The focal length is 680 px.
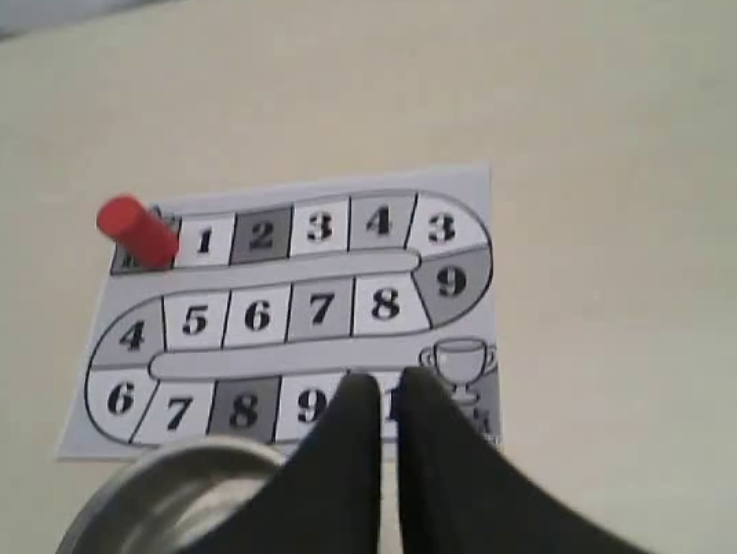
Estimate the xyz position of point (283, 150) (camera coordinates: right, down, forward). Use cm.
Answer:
(-6.8, -10.1, 54.0)

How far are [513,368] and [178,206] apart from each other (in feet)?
0.959

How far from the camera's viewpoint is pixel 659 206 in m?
0.440

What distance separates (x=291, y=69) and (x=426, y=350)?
290 millimetres

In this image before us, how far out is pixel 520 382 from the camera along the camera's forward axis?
409 millimetres

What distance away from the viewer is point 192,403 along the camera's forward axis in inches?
17.98

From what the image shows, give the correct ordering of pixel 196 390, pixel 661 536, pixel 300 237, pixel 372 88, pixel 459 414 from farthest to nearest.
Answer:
pixel 372 88
pixel 300 237
pixel 196 390
pixel 661 536
pixel 459 414

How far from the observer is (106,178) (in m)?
0.574

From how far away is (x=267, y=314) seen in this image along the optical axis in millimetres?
473

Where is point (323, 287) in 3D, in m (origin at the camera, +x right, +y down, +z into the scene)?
(-0.032, 0.007, 0.472)

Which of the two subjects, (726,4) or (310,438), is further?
(726,4)

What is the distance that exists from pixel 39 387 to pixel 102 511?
0.140 m

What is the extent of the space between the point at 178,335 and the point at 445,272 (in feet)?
0.638

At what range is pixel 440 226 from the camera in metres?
0.472

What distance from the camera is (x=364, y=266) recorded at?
1.548ft

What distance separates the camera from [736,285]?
1.329 feet

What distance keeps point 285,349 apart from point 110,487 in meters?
0.133

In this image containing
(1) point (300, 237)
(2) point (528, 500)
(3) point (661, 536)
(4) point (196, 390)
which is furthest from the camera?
(1) point (300, 237)

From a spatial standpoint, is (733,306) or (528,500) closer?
(528,500)

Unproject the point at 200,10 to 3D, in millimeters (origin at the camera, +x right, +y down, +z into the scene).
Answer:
(-162, -257, 652)

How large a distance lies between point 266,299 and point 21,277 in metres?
0.216

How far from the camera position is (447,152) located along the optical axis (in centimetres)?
50.1

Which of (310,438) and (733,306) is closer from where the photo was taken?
(310,438)
